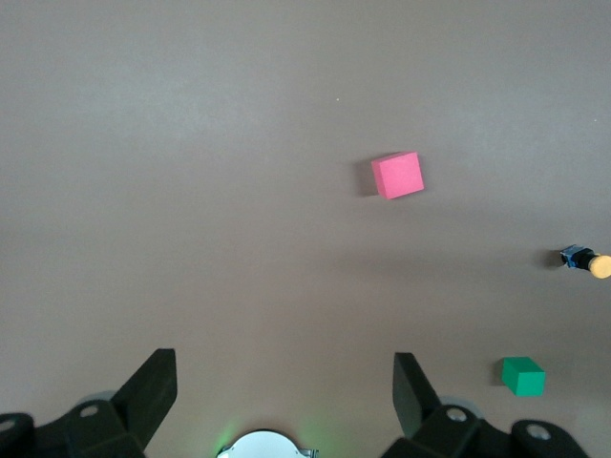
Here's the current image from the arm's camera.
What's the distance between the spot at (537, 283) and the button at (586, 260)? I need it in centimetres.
My estimate is 9.5 centimetres.

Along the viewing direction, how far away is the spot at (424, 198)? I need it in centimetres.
63.6 centimetres or so.

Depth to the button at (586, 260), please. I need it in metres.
Roughly 0.605 metres from the viewpoint.

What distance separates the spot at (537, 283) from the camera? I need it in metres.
About 0.678 metres.

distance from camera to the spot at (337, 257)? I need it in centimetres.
65.5 centimetres, roughly.

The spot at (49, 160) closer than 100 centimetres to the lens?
yes

